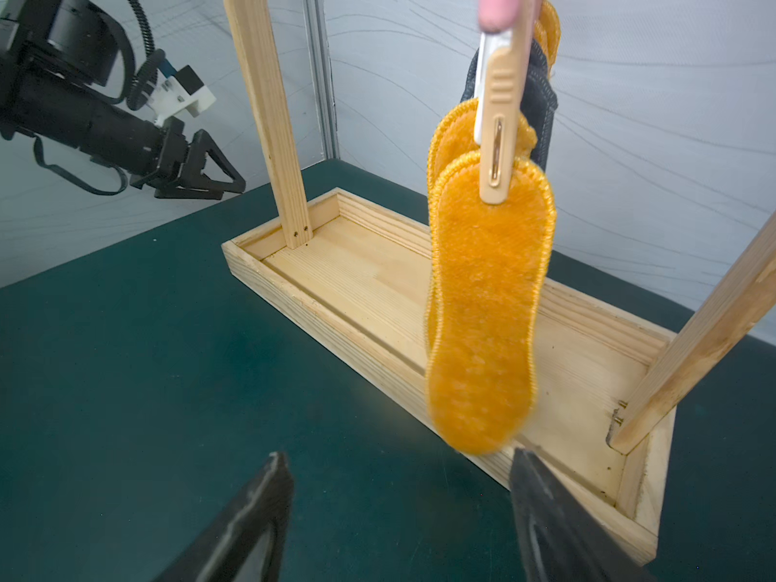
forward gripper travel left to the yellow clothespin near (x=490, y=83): 0.090 metres
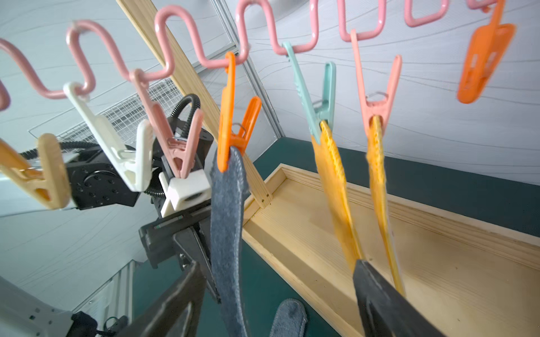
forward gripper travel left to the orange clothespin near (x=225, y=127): 0.060 metres
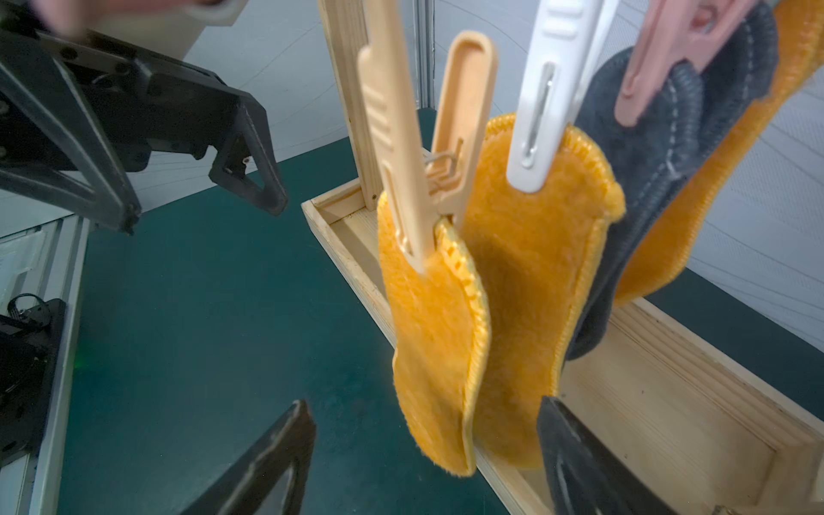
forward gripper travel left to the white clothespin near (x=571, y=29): 0.023 metres
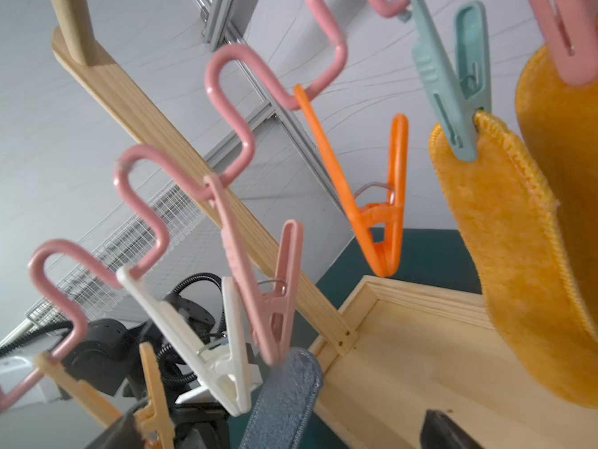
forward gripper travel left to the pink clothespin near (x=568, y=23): 0.082 metres
